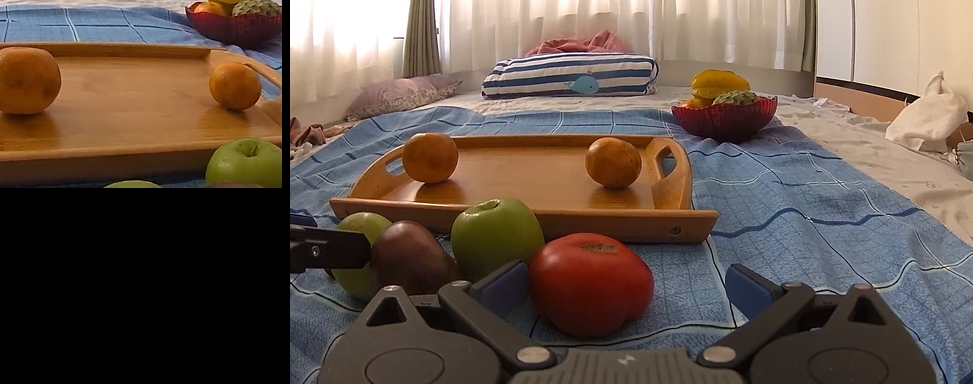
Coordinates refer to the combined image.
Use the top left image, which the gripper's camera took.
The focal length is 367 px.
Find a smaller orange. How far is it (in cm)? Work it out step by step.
Location: (235, 86)
Edges: (216, 67), (254, 105)
Apparent span = √((254 - 216)² + (105 - 67)²) = 54 px
Actual span ≈ 5.3 cm
Distance from the camera = focal length · actual span / apparent span = 367 · 5.3 / 54 = 36.0 cm
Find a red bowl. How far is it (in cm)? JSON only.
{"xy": [239, 27], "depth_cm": 61.3}
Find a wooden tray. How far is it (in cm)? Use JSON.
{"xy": [119, 162], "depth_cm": 24.7}
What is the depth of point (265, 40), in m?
0.634
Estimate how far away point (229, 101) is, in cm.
34.4
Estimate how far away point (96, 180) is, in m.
0.250
